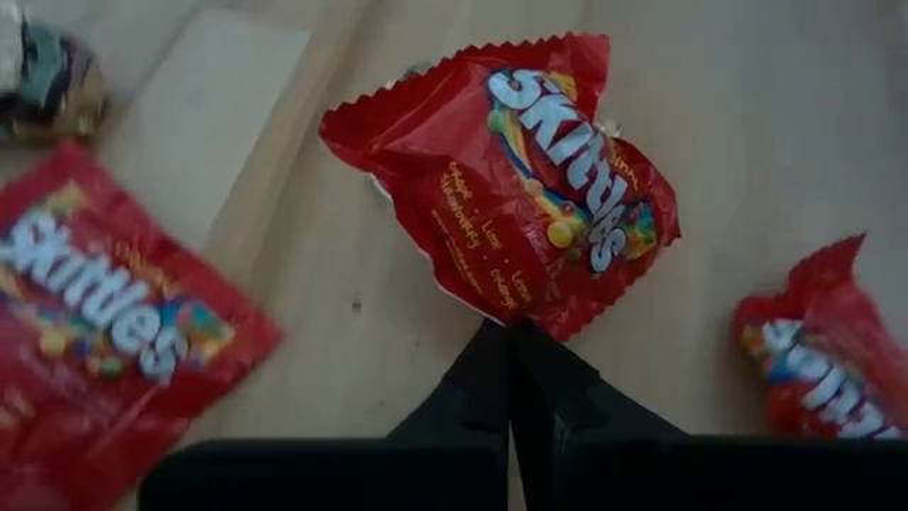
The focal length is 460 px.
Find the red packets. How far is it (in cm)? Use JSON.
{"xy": [525, 179], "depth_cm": 9.6}
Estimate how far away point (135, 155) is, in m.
0.138
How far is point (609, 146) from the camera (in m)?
0.101
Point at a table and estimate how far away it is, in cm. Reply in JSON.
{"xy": [768, 128], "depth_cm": 16.6}
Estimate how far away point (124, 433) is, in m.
0.103
